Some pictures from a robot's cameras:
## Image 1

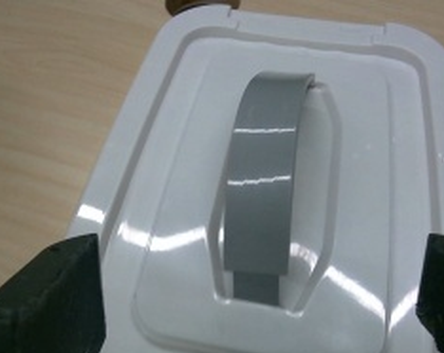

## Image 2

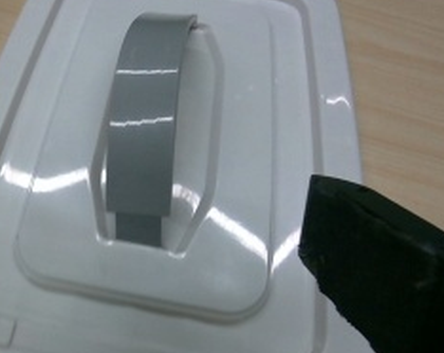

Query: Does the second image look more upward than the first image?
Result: no
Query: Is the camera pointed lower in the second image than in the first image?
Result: yes
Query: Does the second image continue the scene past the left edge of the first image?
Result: no
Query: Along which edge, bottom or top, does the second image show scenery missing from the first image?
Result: bottom
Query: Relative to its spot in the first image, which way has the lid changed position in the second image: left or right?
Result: left
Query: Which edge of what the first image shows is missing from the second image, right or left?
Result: left
